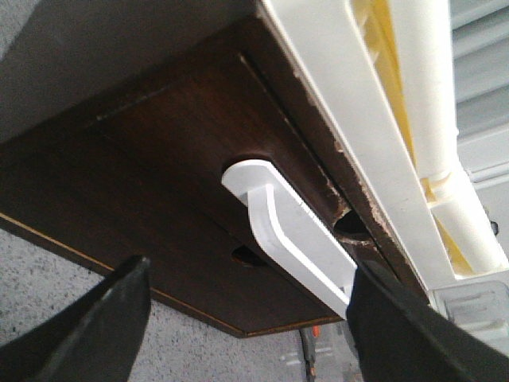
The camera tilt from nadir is 67 degrees.
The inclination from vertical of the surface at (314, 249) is 5 degrees.
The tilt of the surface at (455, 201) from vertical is 22 degrees.
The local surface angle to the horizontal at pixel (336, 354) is 0 degrees.
